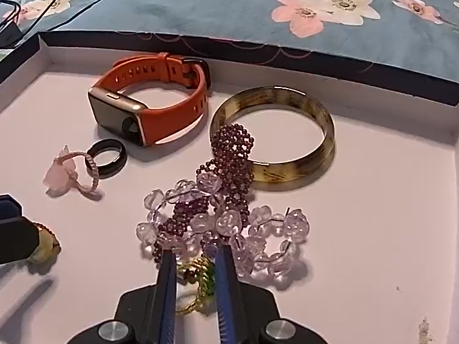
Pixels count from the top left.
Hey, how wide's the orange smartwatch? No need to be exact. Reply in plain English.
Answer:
Edge to edge, the orange smartwatch spans 7 cm.
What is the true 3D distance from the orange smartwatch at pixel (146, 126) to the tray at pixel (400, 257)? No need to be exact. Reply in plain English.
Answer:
The orange smartwatch at pixel (146, 126) and the tray at pixel (400, 257) sit about 13 cm from each other.
